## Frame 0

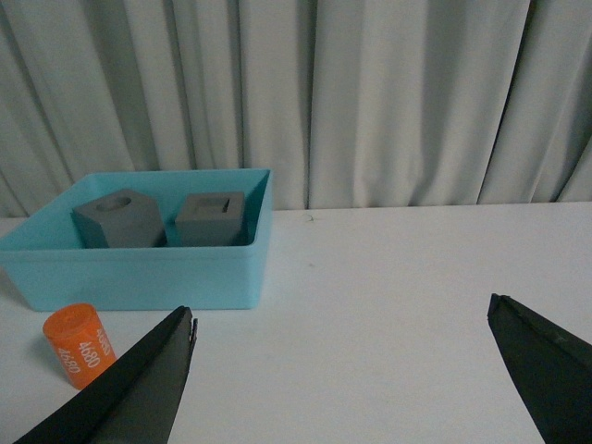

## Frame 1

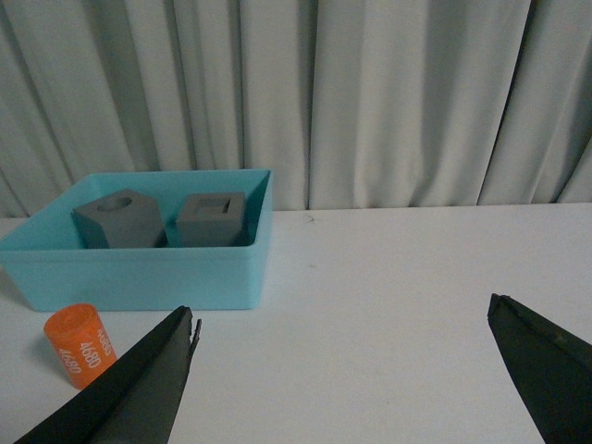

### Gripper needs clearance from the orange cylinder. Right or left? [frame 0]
right

